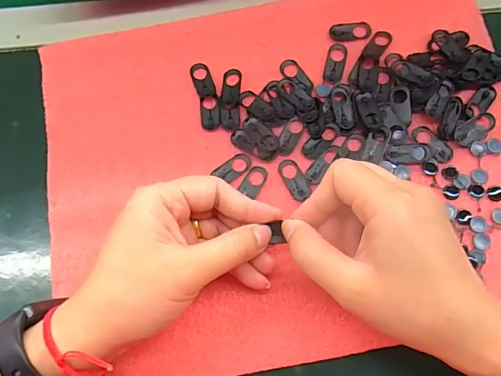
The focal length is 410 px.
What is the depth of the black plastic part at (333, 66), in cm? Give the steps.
Edge pixels: (340, 43), (330, 84)
Physical size ≈ 3.2 cm
Apparent size = √((340 − 330)² + (84 − 43)²) = 42 px
Distance from the camera = focal length × physical size ÷ apparent size = 410 × 3.2 ÷ 42 = 31.2 cm
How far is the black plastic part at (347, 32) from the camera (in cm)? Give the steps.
Edge pixels: (329, 33), (371, 30)
Physical size ≈ 3.3 cm
Apparent size = √((371 − 329)² + (33 − 30)²) = 42 px
Distance from the camera = focal length × physical size ÷ apparent size = 410 × 3.3 ÷ 42 = 32.2 cm
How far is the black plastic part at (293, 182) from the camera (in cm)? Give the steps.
Edge pixels: (283, 160), (306, 199)
Physical size ≈ 3.1 cm
Apparent size = √((306 − 283)² + (199 − 160)²) = 45 px
Distance from the camera = focal length × physical size ÷ apparent size = 410 × 3.1 ÷ 45 = 28.2 cm
